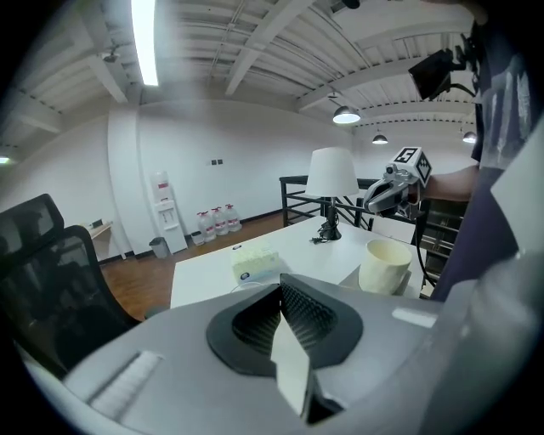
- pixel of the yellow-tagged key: Not in frame.
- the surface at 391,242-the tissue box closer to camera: surface at 391,242
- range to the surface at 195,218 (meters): 2.23
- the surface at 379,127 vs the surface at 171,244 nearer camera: surface at 171,244
